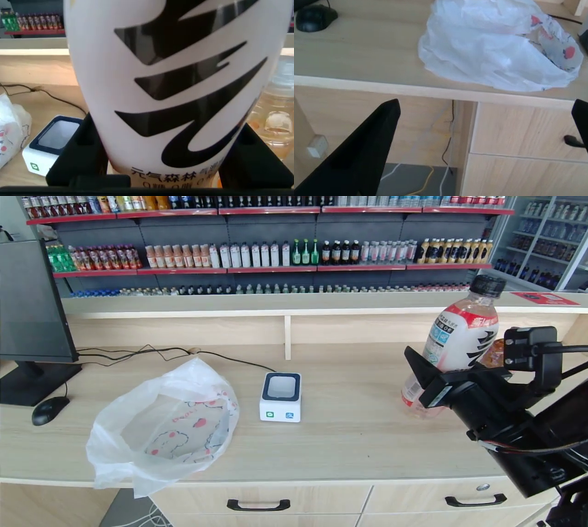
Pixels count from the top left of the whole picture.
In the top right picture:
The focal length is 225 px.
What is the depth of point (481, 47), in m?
0.269
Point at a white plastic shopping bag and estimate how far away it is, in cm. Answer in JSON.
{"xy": [485, 43], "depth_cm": 26.5}
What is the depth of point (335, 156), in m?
0.083
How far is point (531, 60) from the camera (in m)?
0.283
